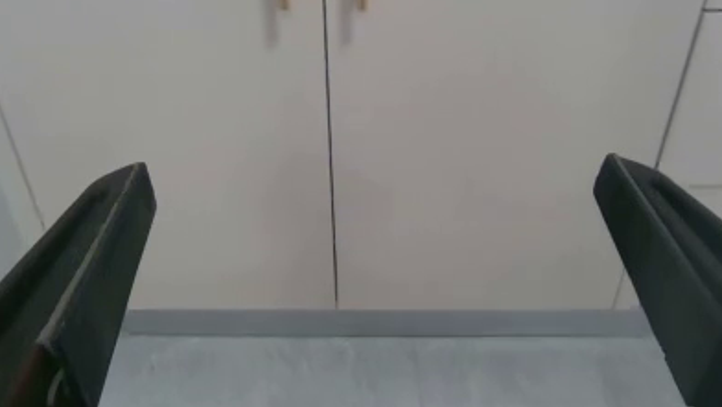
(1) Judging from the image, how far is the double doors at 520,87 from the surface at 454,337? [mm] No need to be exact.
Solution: Between the double doors at 520,87 and the surface at 454,337, the distance is 473 millimeters.
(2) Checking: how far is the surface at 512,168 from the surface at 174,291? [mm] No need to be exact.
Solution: Measured point to point, the surface at 512,168 and the surface at 174,291 are 532 millimeters apart.
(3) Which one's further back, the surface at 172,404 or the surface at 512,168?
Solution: Of the surface at 172,404 and the surface at 512,168, the one sitting further away is the surface at 172,404.
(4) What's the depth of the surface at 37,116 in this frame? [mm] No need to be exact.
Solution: The depth of the surface at 37,116 is 734 millimeters.
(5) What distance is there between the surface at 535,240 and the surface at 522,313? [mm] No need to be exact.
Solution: The vector from the surface at 535,240 to the surface at 522,313 has a length of 178 millimeters.
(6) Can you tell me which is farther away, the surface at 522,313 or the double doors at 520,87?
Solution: Given the surface at 522,313 and the double doors at 520,87, the farther one from the lens is the surface at 522,313.
